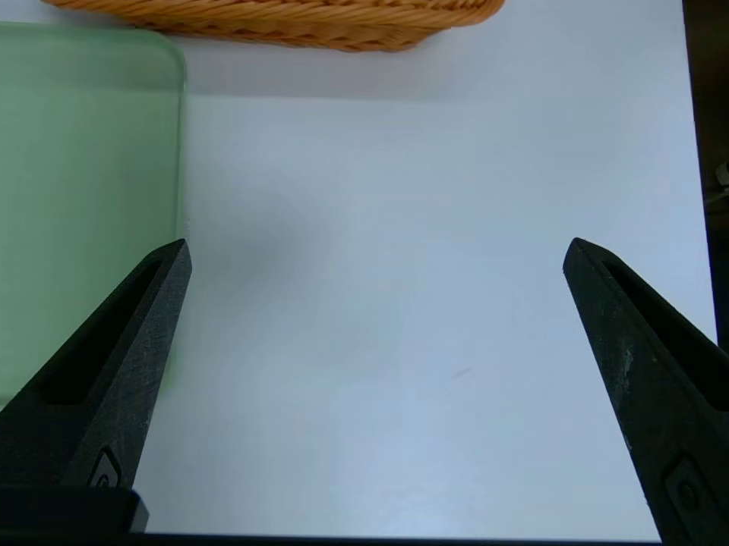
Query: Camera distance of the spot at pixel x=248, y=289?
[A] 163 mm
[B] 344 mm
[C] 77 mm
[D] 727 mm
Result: [B] 344 mm
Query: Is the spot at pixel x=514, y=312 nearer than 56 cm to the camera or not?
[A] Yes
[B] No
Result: [A] Yes
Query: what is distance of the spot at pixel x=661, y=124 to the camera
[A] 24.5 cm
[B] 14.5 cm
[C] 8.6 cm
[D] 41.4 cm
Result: [D] 41.4 cm
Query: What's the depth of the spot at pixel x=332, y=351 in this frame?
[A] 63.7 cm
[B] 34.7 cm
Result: [B] 34.7 cm
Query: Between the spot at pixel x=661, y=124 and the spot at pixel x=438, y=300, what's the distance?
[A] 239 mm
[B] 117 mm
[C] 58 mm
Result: [A] 239 mm
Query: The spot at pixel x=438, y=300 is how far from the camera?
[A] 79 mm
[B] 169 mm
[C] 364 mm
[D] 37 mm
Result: [C] 364 mm
